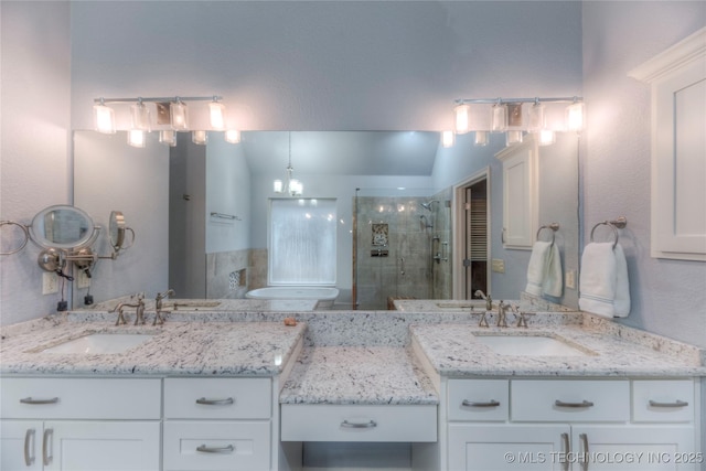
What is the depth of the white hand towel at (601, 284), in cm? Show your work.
Edge pixels: (606, 242), (606, 317)
True size ≈ 35.2 cm
Size in pixels = 317 - 242 = 75 px
Focal length ≈ 320 px
Depth = focal length * true size / size in pixels = 320 * 35.2 / 75 = 150.2 cm
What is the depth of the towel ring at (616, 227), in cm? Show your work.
Edge pixels: (624, 217), (613, 249)
True size ≈ 16.5 cm
Size in pixels = sqrt((624 - 613)^2 + (249 - 217)^2) = 34 px
Depth = focal length * true size / size in pixels = 320 * 16.5 / 34 = 155.3 cm
